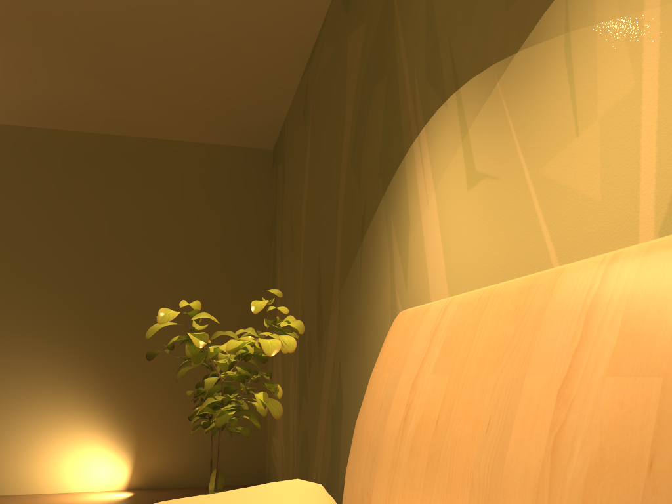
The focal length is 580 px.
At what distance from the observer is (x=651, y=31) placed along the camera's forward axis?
744mm

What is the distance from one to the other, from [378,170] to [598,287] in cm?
119

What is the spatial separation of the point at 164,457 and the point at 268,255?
5.03ft

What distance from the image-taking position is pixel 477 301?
3.30 ft

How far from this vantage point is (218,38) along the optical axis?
2.95m

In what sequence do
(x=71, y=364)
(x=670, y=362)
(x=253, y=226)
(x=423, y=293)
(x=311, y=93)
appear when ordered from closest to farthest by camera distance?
(x=670, y=362), (x=423, y=293), (x=311, y=93), (x=71, y=364), (x=253, y=226)

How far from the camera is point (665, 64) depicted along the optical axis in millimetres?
719

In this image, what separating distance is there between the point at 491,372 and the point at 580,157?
0.35 meters

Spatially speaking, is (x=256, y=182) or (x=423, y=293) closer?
(x=423, y=293)

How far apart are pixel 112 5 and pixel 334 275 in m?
1.64

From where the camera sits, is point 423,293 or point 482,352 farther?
point 423,293

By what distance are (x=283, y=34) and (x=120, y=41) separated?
2.76 feet

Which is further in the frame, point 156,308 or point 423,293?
point 156,308

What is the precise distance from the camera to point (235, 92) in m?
3.53

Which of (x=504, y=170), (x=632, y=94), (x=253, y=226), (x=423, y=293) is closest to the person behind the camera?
(x=632, y=94)

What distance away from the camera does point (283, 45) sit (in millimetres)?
3016

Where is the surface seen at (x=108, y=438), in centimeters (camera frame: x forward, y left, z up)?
(376, 147, -121)

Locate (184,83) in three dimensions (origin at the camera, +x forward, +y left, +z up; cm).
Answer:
(341, 89, 99)

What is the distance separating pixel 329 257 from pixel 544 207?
1515mm

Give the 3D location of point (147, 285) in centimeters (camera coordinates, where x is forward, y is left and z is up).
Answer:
(401, 130, -23)

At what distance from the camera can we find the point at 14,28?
2870 millimetres

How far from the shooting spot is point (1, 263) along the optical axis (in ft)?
12.5

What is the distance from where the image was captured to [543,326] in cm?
76
